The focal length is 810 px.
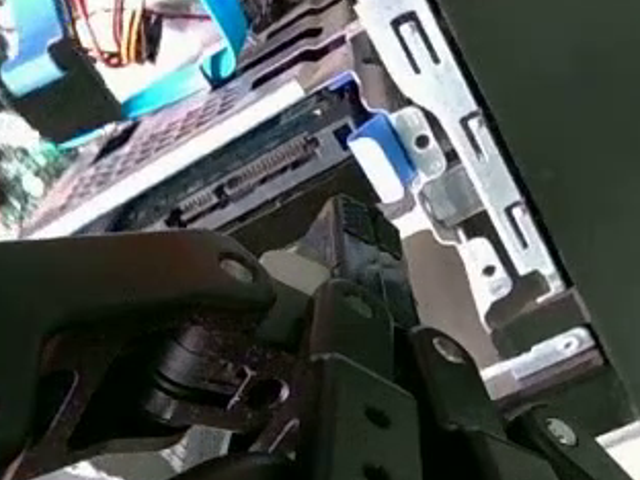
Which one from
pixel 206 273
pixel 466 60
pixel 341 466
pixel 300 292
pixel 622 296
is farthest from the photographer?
pixel 622 296

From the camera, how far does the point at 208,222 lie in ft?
0.633

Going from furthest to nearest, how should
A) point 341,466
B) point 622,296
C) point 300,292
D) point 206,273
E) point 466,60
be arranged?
point 622,296, point 466,60, point 300,292, point 206,273, point 341,466

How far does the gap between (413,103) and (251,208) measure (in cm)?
4.4

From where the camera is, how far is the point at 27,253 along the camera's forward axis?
0.093 meters

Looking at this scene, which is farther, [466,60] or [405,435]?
[466,60]

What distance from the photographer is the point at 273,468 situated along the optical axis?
3.40 inches

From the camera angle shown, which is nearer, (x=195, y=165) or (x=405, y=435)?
(x=405, y=435)

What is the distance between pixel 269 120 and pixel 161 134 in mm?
49

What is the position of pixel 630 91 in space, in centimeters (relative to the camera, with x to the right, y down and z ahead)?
(5.9, -2.8, 15.9)

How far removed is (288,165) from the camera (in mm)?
187

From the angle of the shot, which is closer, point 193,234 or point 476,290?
point 193,234

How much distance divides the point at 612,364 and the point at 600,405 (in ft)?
0.038

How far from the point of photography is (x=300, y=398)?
3.87 inches

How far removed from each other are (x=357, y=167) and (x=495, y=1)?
4.9 centimetres

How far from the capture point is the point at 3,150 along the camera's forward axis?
32.8 centimetres

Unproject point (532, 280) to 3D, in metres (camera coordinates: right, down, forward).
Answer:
(0.049, 0.009, 0.189)

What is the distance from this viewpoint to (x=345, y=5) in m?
0.252

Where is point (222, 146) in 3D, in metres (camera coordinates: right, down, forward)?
(-0.023, -0.022, 0.192)

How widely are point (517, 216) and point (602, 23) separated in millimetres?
42

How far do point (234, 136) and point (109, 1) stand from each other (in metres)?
0.131

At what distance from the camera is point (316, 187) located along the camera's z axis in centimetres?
18.7

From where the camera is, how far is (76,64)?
126 millimetres
